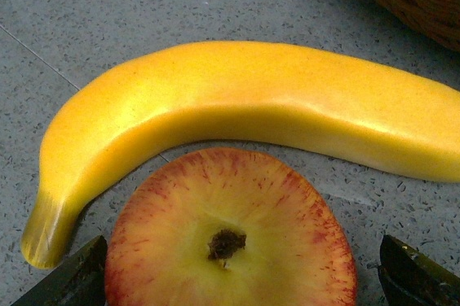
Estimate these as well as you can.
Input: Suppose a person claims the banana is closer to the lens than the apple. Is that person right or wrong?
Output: Wrong.
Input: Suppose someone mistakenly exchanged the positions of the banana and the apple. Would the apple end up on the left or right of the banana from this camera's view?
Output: Right.
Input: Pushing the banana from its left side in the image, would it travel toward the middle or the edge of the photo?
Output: The edge.
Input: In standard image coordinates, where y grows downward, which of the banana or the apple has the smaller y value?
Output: The banana.
